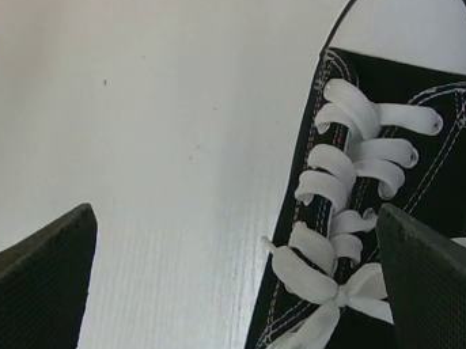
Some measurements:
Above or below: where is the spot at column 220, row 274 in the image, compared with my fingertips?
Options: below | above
below
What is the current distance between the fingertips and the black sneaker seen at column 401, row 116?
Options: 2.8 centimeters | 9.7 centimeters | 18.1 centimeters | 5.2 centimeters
9.7 centimeters
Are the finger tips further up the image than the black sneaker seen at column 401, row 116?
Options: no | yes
no
